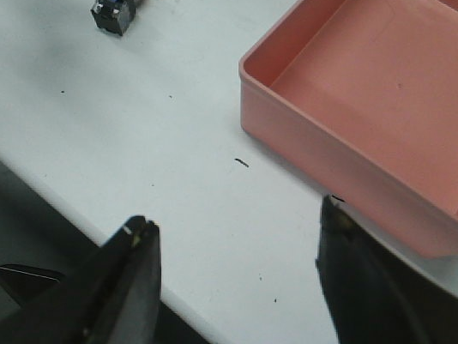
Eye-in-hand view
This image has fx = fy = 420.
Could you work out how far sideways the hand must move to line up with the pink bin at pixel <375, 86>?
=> Close to 152 millimeters to the right.
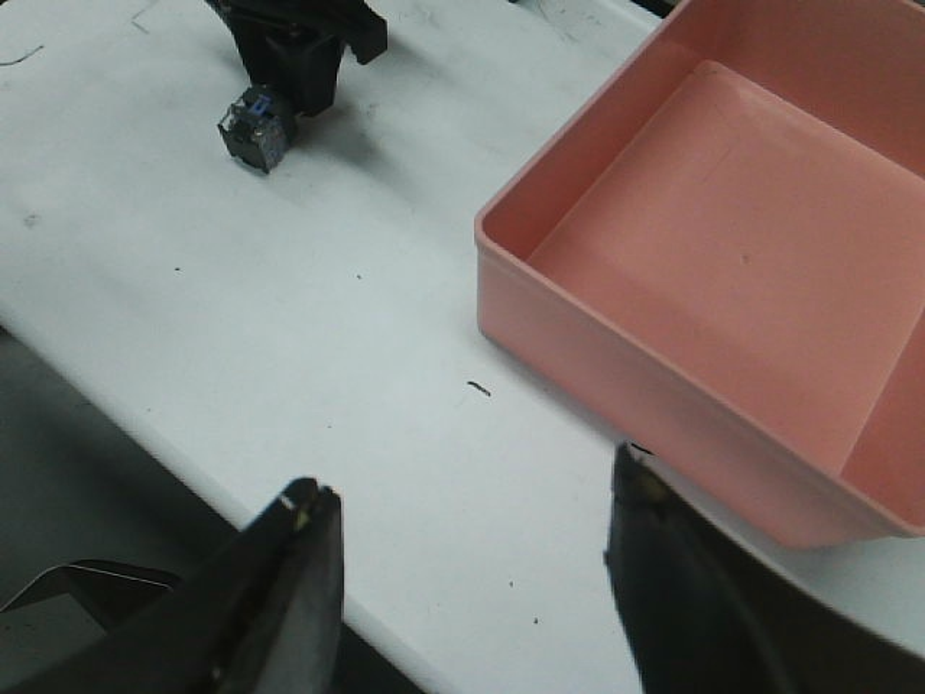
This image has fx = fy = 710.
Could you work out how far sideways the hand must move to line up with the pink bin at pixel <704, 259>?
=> Close to 152 millimeters to the right.
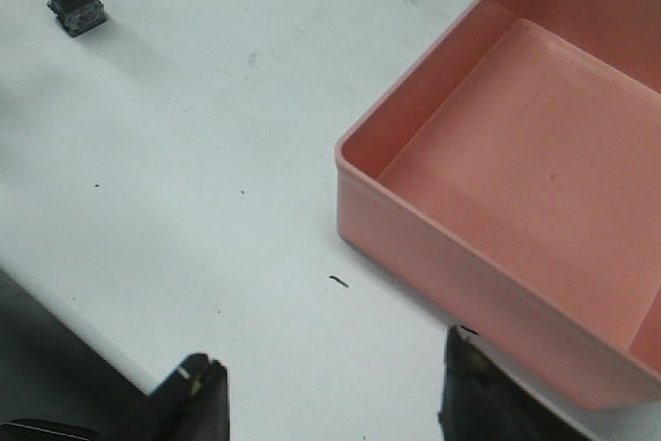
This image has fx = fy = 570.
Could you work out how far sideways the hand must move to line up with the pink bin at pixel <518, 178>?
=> Close to 152 millimeters to the right.
